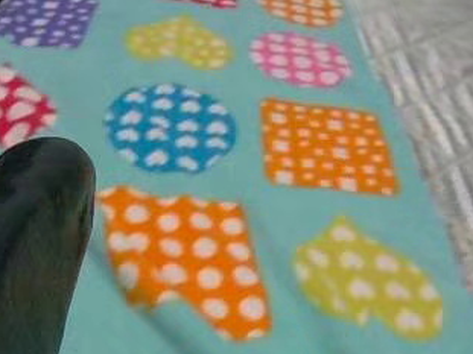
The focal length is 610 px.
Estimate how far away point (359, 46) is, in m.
0.813
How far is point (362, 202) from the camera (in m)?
0.562
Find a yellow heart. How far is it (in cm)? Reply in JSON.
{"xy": [355, 278], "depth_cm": 48.6}
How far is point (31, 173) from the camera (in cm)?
8.3
